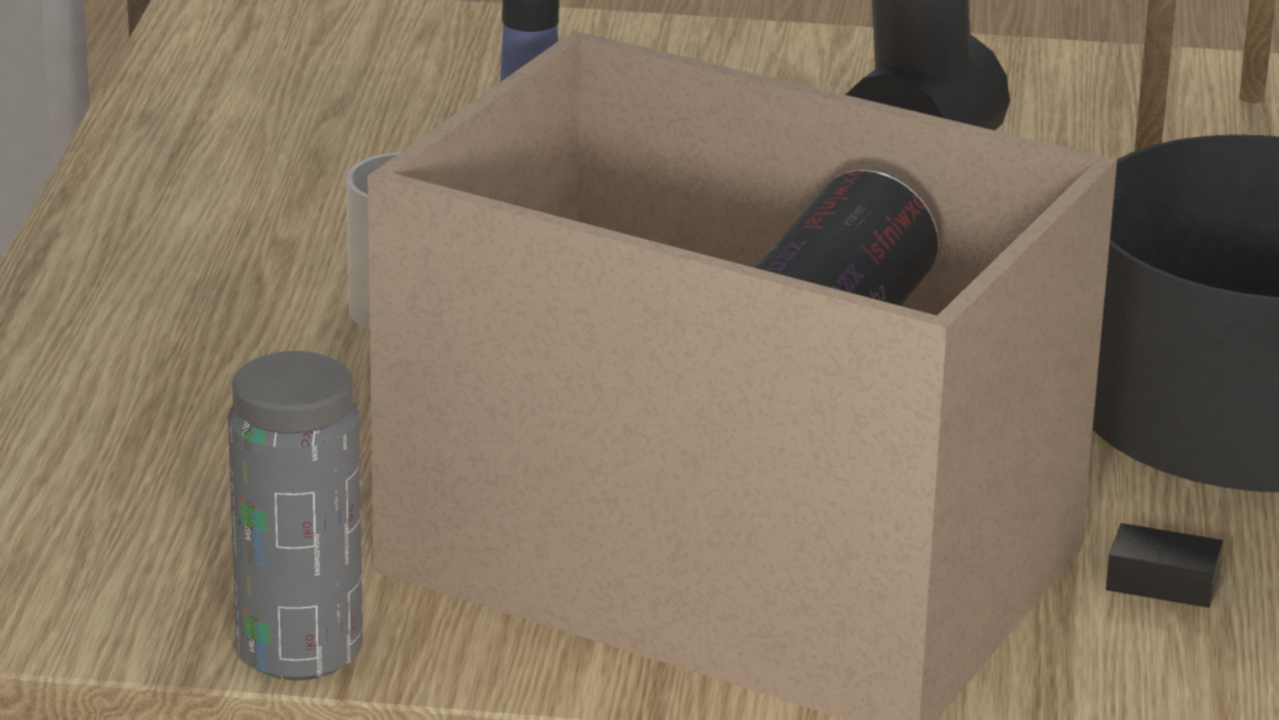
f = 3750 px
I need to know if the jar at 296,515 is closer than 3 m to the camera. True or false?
True
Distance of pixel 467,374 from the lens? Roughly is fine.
1.8 m
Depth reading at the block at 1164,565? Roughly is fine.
1.9 m
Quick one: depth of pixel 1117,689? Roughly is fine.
1.8 m
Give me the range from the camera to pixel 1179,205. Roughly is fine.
2.1 m
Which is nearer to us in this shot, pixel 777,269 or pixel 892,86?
Pixel 777,269
